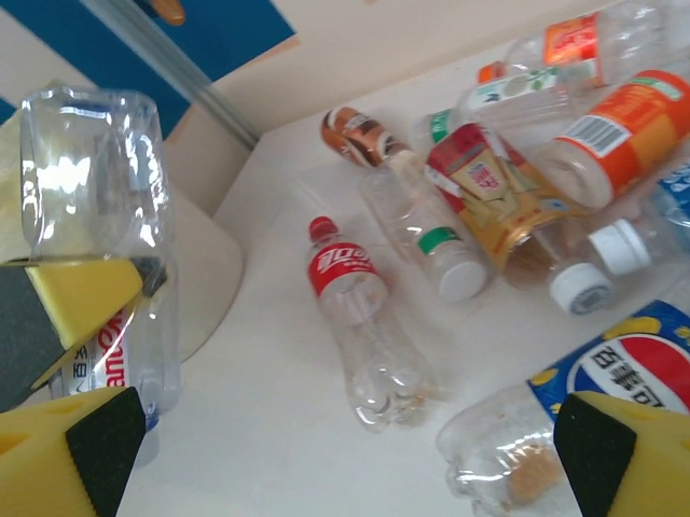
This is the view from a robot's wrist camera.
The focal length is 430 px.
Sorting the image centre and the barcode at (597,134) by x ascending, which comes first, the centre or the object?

the centre

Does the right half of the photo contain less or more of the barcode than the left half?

more

